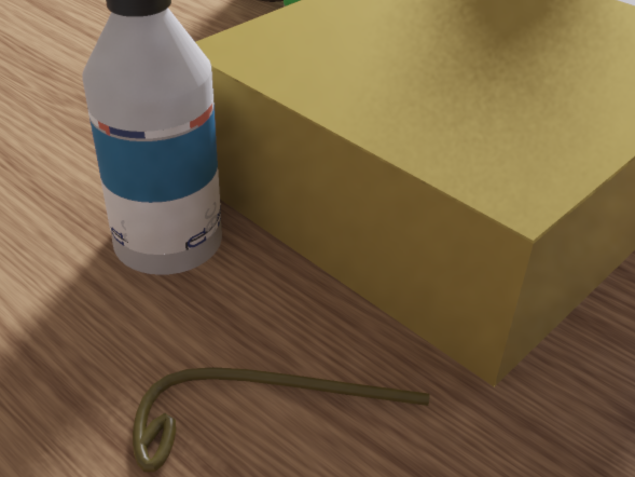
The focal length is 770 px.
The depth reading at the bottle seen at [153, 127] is 36.2 centimetres.
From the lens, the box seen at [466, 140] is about 36.7 centimetres away.
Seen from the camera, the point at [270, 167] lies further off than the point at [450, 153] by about 6.3 centimetres.
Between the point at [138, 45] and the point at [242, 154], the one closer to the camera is the point at [138, 45].
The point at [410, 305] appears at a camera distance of 38.8 centimetres.
